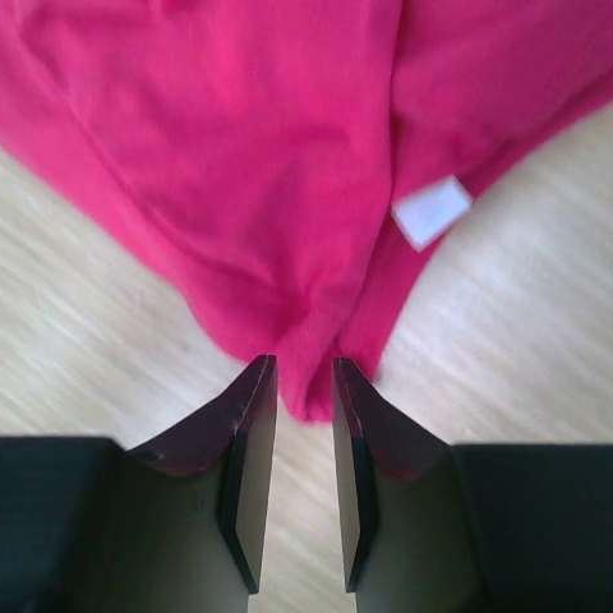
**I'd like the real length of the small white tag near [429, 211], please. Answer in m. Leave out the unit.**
0.03

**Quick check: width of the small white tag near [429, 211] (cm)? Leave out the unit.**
2

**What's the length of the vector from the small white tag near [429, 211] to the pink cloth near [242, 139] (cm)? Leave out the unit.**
8

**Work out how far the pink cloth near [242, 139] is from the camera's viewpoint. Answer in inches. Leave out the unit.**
8

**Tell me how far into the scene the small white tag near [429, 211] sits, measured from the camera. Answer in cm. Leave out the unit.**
19

